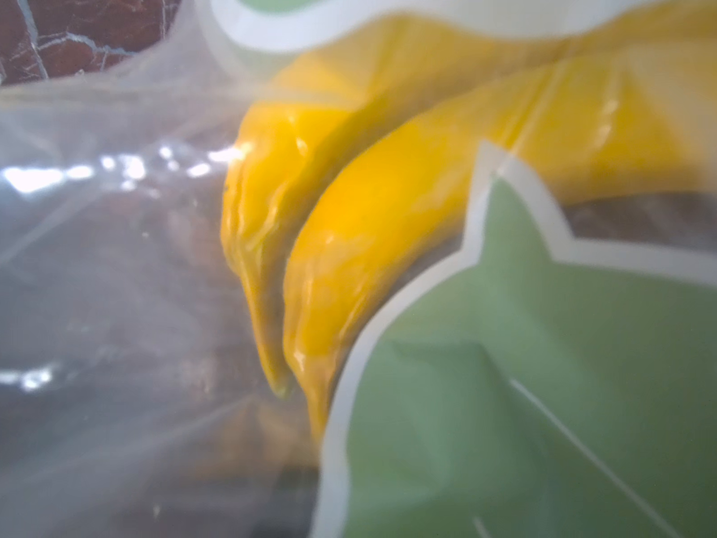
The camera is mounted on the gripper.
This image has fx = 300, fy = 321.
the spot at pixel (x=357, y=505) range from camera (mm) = 67
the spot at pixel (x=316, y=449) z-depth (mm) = 95
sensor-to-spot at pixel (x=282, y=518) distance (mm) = 61
